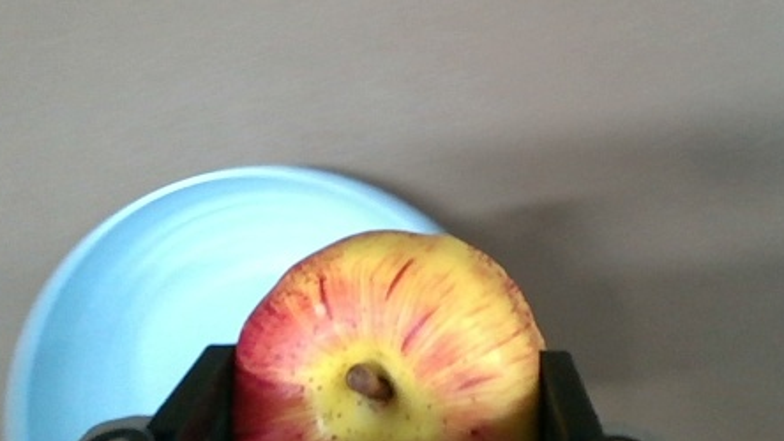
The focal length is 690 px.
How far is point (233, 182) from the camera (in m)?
0.263
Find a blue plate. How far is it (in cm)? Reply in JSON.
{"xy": [124, 295], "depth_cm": 27.1}
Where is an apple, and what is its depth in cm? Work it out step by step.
Pixel: (389, 394)
Endpoints: (235, 396), (537, 396)
Apparent size = 537 - 235 = 302 px
Actual size ≈ 6.3 cm
Distance from the camera = focal length × actual size / apparent size = 690 × 6.3 / 302 = 14.4 cm
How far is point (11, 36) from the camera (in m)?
0.289
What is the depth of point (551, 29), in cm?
27.0
